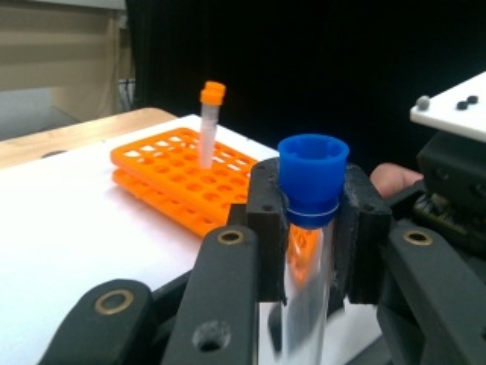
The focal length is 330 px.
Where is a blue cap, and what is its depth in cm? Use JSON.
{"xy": [313, 177], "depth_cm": 8.7}
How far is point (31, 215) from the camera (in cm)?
31.3
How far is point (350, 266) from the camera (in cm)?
8.4
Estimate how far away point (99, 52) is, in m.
1.61
